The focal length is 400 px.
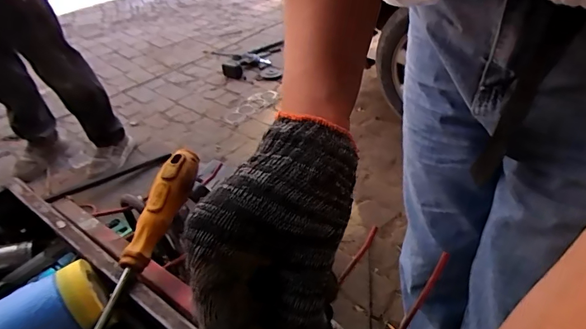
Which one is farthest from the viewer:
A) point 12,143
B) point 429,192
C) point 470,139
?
point 12,143

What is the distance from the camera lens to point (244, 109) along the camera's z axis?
6.687ft

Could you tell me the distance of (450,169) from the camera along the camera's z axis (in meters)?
0.515

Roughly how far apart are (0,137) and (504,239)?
8.117ft

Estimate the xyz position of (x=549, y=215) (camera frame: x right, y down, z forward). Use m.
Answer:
(0.282, 0.056, 0.417)

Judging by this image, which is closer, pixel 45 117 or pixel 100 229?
pixel 100 229

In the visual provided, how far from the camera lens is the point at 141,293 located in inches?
11.26

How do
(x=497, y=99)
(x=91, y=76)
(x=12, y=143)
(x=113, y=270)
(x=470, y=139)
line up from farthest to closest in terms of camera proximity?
(x=12, y=143) > (x=91, y=76) > (x=470, y=139) > (x=497, y=99) > (x=113, y=270)

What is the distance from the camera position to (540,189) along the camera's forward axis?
0.415 m

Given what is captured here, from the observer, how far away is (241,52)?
263.1 cm

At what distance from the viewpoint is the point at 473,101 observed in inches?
16.57

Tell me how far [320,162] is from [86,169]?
1.755 m

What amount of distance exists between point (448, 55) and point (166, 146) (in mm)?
1574

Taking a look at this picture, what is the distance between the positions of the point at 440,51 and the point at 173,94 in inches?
79.17

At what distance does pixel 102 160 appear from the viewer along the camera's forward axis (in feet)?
5.663

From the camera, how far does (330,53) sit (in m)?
0.246

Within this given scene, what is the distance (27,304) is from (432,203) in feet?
1.539

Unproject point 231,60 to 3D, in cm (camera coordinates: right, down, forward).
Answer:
(-36.5, -64.0, 250.9)

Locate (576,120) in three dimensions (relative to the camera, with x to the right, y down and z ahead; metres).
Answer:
(0.276, -0.043, 0.367)

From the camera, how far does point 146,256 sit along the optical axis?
29.8cm

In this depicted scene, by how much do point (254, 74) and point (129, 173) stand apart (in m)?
0.979

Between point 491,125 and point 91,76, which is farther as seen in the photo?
point 91,76
